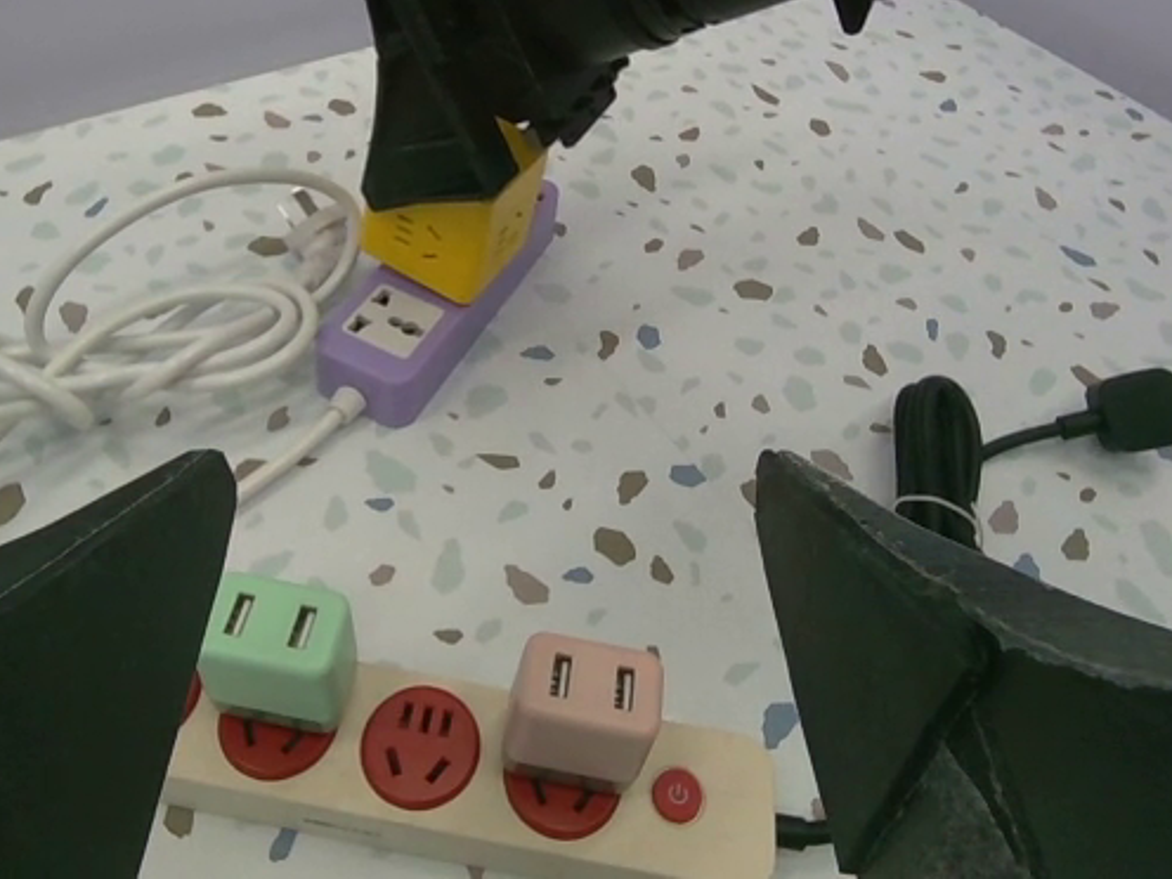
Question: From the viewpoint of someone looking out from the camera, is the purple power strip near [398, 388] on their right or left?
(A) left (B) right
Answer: A

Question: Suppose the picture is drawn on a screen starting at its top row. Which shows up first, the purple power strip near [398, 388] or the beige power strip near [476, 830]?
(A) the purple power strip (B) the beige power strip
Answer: A

